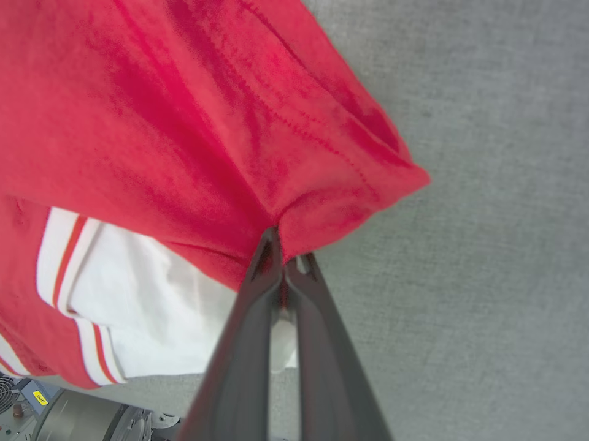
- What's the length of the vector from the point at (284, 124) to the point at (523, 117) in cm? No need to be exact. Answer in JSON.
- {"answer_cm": 9}
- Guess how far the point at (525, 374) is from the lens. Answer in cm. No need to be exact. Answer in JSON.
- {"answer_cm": 15}
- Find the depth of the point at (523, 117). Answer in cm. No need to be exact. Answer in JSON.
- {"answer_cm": 11}
